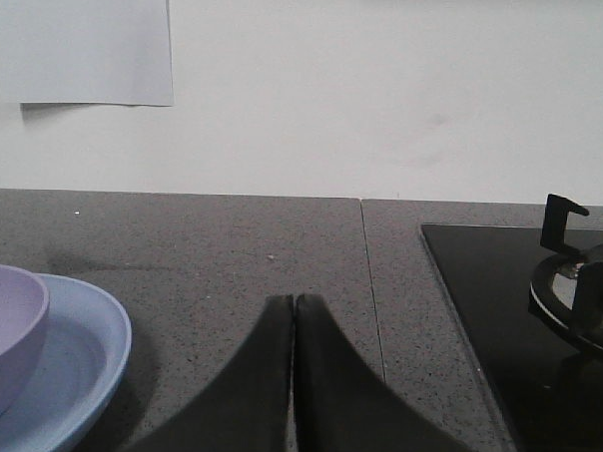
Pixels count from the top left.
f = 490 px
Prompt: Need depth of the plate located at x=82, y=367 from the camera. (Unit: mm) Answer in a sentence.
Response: The plate located at x=82, y=367 is at a depth of 293 mm.

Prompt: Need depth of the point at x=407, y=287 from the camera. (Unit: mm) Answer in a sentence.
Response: The point at x=407, y=287 is at a depth of 404 mm.

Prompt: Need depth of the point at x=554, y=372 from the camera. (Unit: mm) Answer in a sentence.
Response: The point at x=554, y=372 is at a depth of 305 mm.

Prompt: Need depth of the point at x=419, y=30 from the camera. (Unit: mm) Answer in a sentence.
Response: The point at x=419, y=30 is at a depth of 556 mm.

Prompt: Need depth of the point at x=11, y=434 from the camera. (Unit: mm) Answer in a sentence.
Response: The point at x=11, y=434 is at a depth of 255 mm.

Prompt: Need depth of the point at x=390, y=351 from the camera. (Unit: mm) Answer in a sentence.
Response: The point at x=390, y=351 is at a depth of 322 mm.

